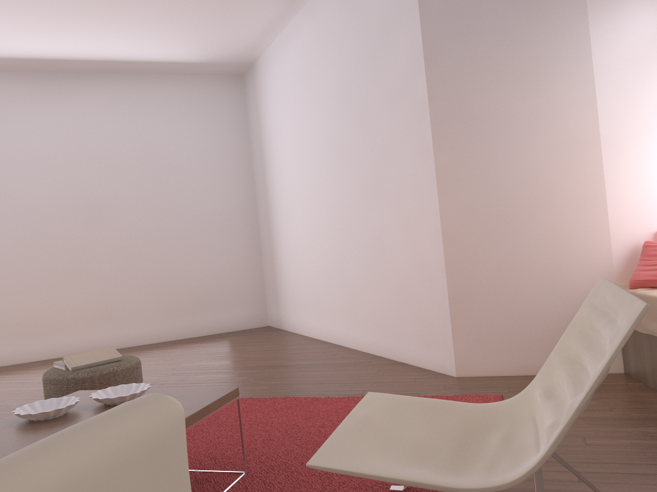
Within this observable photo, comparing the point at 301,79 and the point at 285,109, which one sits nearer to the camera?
the point at 301,79

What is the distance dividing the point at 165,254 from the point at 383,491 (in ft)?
17.3

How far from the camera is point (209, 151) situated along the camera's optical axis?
280 inches

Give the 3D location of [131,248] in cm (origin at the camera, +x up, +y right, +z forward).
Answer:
(-3, -233, 673)

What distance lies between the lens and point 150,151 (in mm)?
6852

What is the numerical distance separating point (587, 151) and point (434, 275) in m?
1.23

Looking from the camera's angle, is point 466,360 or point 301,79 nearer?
point 466,360

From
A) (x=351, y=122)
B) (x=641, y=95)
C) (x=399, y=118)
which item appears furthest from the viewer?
(x=351, y=122)

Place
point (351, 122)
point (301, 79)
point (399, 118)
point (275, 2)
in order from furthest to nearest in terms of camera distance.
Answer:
point (301, 79)
point (275, 2)
point (351, 122)
point (399, 118)

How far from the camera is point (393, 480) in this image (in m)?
1.44

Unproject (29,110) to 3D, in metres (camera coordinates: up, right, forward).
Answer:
(1.53, -3.36, 6.40)

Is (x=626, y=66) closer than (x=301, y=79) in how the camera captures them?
Yes

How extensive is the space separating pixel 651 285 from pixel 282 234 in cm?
412

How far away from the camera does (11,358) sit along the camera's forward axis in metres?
6.24

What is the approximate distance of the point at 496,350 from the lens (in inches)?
145

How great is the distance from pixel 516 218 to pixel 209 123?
4.61 meters

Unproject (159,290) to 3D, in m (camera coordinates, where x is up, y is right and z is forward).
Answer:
(-0.54, -2.03, 6.83)

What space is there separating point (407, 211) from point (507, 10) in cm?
146

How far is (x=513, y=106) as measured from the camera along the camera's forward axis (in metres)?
3.60

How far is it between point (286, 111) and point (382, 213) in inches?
86.6

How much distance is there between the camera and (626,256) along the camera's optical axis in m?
3.45

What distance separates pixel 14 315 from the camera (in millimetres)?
6267

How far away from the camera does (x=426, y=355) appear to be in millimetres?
4073
